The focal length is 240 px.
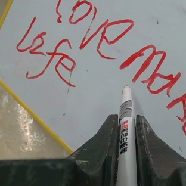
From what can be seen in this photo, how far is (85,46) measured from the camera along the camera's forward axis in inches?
9.35

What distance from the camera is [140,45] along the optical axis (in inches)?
8.23

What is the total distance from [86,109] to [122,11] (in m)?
0.102

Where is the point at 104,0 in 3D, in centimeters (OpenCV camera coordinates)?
(1.1, -8.9, 22.4)

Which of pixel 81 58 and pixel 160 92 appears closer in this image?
pixel 160 92

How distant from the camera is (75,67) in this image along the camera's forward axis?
0.808 ft

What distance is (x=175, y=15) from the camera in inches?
7.68

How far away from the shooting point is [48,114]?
0.271 m

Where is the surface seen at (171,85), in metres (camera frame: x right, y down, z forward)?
(0.068, -0.007, 0.196)

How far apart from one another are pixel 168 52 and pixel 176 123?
63 millimetres

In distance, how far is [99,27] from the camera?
8.97 inches

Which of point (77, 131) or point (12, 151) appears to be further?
point (12, 151)

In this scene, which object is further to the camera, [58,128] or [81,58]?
[58,128]

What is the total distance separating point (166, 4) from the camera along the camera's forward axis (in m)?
0.199

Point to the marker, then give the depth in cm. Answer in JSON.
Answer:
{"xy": [127, 148], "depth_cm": 10.7}

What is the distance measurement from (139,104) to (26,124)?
0.240 metres

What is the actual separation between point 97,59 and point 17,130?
22.2cm

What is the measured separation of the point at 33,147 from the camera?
380mm
